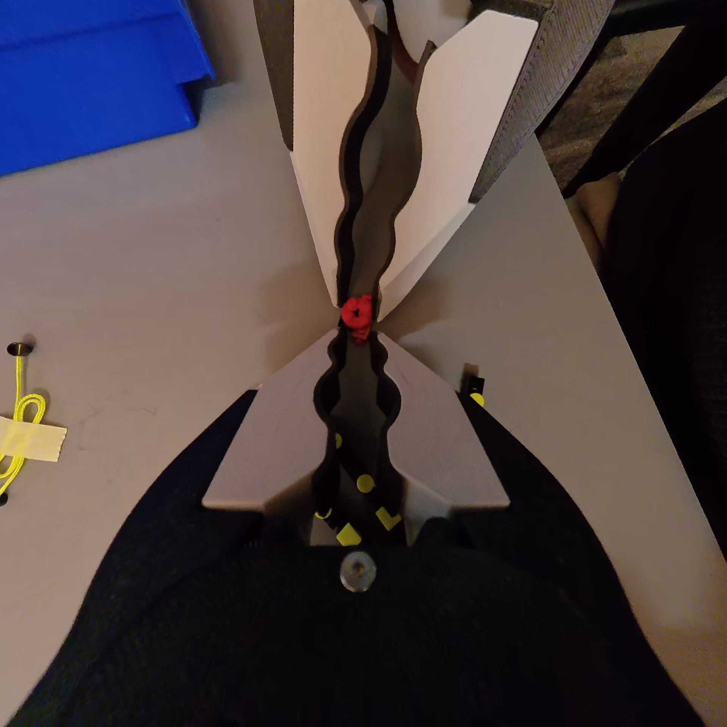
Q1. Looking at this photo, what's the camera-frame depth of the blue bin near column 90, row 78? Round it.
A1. The blue bin near column 90, row 78 sits about 12 cm away.

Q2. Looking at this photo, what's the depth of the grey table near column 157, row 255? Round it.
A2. The grey table near column 157, row 255 sits about 15 cm away.

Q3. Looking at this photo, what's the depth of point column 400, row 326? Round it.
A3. Point column 400, row 326 sits about 16 cm away.

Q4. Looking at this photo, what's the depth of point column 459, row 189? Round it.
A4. Point column 459, row 189 sits about 10 cm away.

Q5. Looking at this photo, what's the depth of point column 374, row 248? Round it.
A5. Point column 374, row 248 sits about 16 cm away.

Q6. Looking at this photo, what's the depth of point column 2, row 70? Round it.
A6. Point column 2, row 70 sits about 11 cm away.

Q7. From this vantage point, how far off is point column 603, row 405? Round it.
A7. It's 16 cm away.

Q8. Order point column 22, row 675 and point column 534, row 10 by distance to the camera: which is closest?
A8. Point column 534, row 10, it seems.

